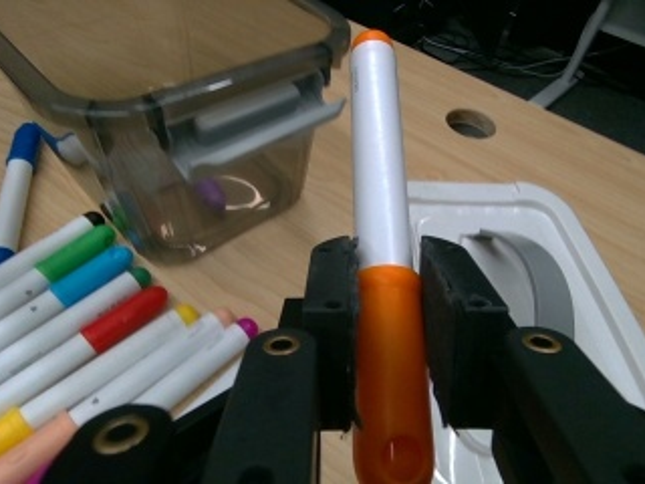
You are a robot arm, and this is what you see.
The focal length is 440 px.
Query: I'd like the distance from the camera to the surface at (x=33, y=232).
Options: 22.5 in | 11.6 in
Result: 11.6 in
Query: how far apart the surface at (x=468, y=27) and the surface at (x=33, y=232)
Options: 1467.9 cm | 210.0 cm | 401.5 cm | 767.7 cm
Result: 210.0 cm
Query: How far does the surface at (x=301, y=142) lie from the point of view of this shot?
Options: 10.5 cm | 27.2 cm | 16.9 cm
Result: 27.2 cm
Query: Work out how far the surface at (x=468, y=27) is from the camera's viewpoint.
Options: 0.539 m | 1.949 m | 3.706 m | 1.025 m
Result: 1.949 m
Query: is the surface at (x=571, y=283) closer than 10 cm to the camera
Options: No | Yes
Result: No
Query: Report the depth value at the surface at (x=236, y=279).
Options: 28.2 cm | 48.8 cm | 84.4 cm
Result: 28.2 cm
